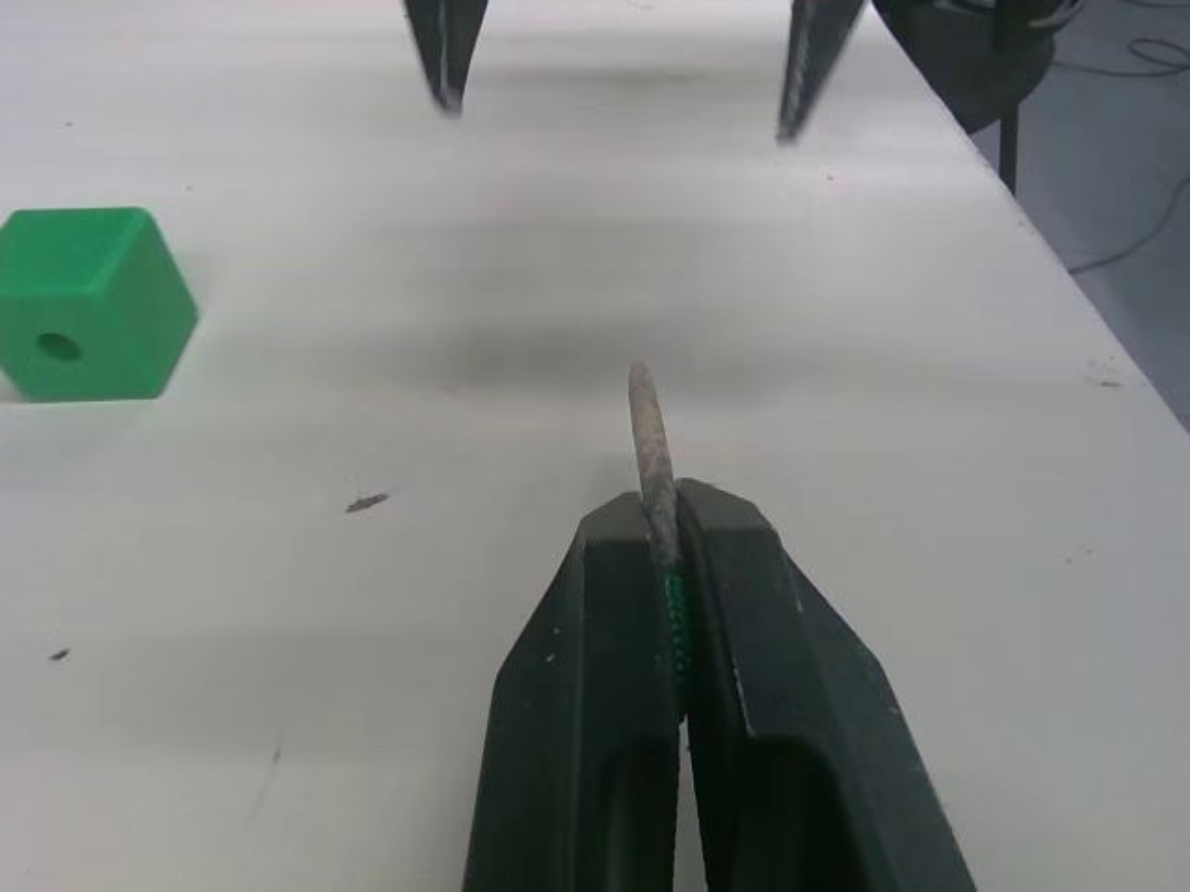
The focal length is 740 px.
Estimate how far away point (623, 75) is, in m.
0.260
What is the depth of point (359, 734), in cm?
10.4
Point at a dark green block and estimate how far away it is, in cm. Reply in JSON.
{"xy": [90, 303], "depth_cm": 13.6}
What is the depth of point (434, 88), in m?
0.115
